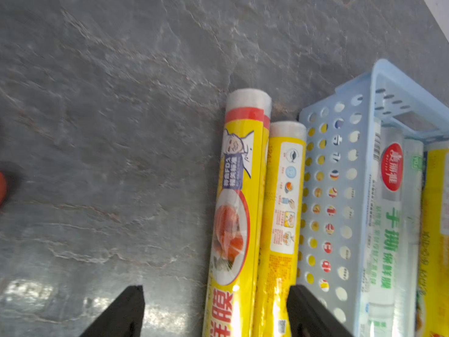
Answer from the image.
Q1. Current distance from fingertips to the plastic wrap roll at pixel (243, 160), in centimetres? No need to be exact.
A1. ~9 centimetres

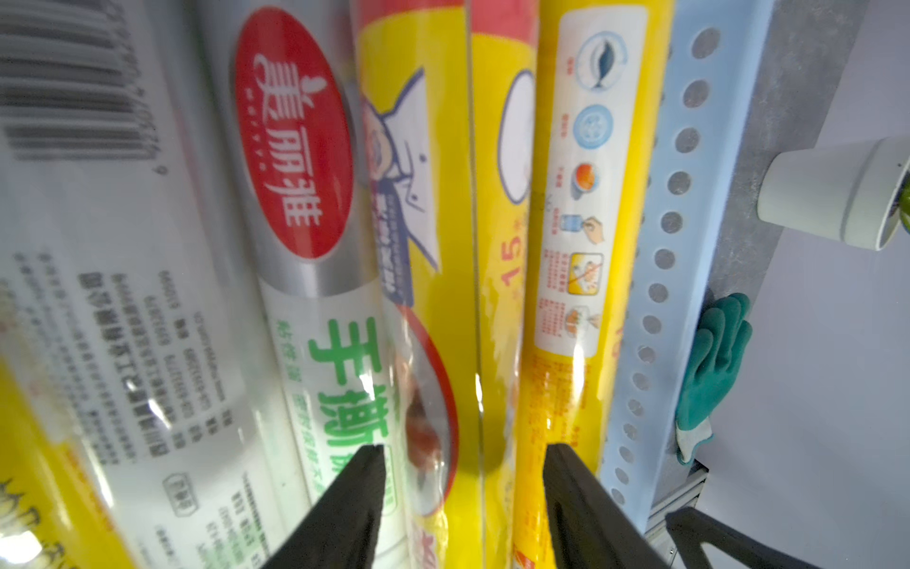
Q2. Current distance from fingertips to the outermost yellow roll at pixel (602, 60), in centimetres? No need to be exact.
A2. ~11 centimetres

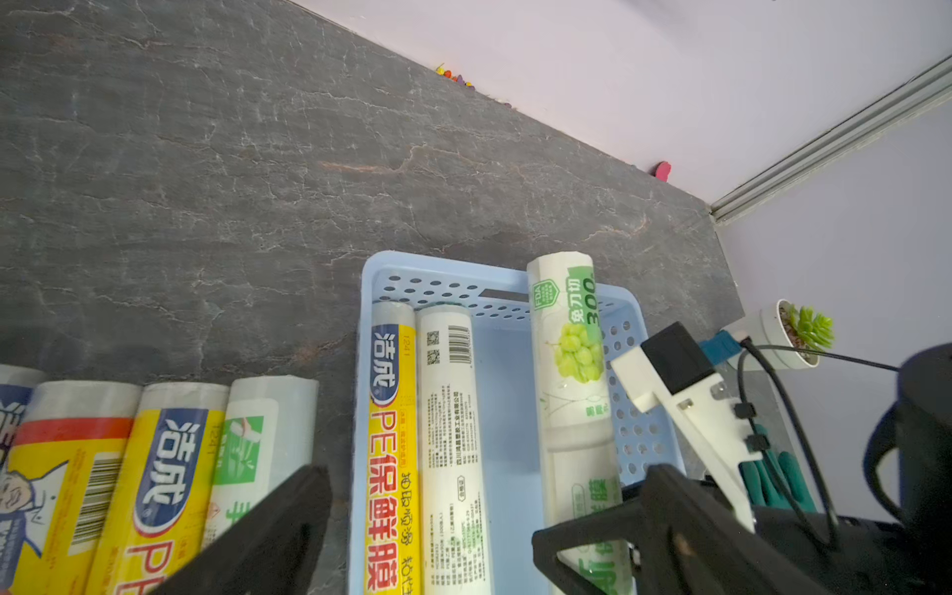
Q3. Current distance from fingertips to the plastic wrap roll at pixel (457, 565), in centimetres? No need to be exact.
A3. ~15 centimetres

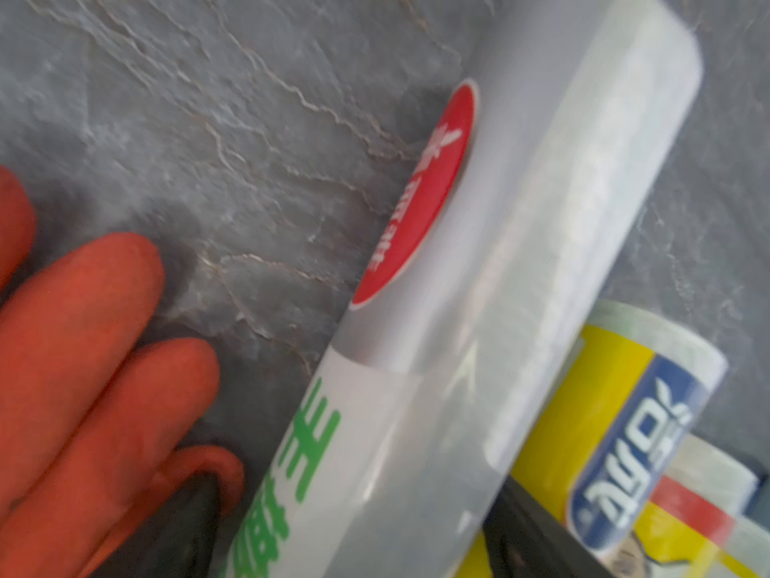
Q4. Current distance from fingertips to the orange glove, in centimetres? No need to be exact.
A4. ~7 centimetres

